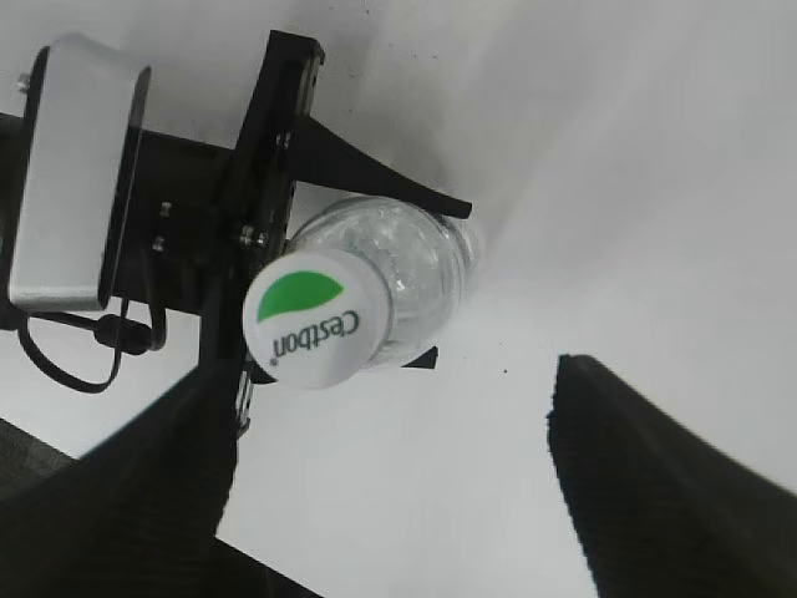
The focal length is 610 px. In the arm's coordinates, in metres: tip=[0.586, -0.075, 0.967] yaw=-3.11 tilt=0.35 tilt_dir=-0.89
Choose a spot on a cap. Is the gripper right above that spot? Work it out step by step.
Cap: pixel (313, 318)
Where the gripper would land: (454, 301)
Gap right in the image ≈ -0.024 m
Gap up in the image ≈ 0.012 m (measured in the arm's xy plane; from this camera angle, the point appears below the landing spot)
Image right, in the arm's axes = (cos(yaw), sin(yaw)) = (cos(-3.11), sin(-3.11)) = (-1.000, -0.032)
Image up, in the arm's axes = (-sin(yaw), cos(yaw)) = (0.032, -1.000)
Move = gap right × image right + gap up × image up = -0.024 × (-1.000, -0.032) + 0.012 × (0.032, -1.000) = (0.024, -0.011) m
Goal = tip + move = (0.586, -0.075) + (0.024, -0.011) = (0.610, -0.086) m
Length of the move = √(0.024² + (-0.011)²) = 0.026 m
Lined up (within 0.02 m)? 0.026 ≥ 0.02, so no
